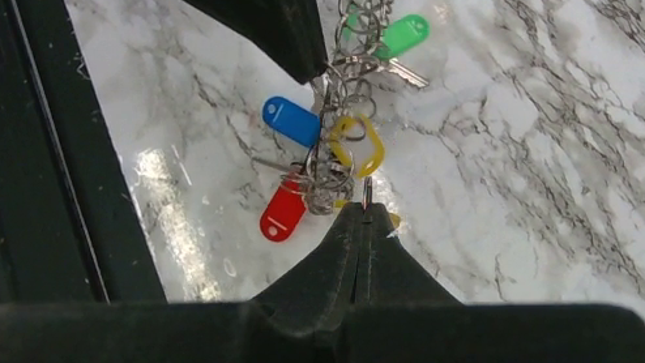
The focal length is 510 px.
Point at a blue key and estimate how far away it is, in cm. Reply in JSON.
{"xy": [294, 122], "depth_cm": 33.0}
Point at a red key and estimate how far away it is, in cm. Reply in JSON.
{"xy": [285, 210], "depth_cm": 31.7}
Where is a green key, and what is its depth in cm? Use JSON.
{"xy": [406, 33], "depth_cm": 36.5}
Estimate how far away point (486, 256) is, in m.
0.33
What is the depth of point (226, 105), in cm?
35.4
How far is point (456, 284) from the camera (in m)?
0.32
